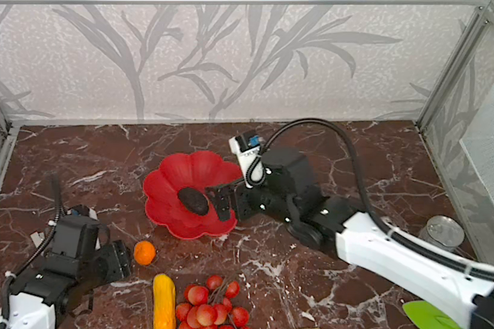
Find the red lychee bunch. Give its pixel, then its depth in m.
(208, 313), 0.811 m
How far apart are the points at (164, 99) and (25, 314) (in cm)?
77.3
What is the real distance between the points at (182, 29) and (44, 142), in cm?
48.2
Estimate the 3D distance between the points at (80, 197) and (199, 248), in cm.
32.1
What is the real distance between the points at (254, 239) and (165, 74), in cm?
48.2
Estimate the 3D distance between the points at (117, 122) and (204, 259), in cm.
49.8
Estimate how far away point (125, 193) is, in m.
1.093
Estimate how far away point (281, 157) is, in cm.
65.1
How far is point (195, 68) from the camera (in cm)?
114.9
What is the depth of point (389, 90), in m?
1.212
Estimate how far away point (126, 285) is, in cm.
93.4
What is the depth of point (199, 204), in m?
1.016
